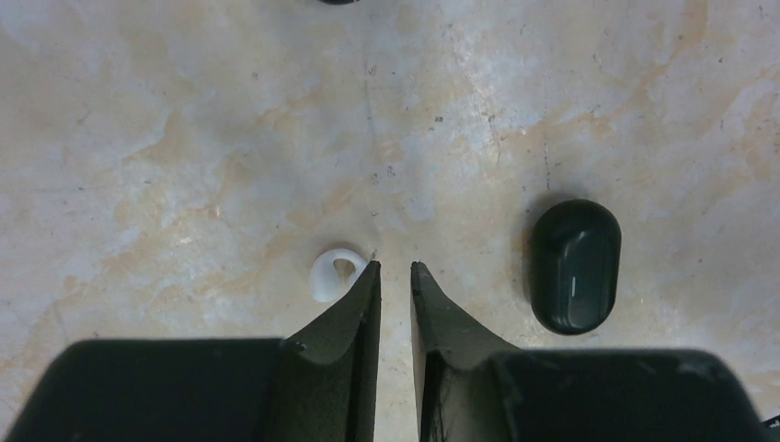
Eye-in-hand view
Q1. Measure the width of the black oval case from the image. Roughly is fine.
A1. roughly 0.04 m

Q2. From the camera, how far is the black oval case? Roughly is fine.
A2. 0.17 m.

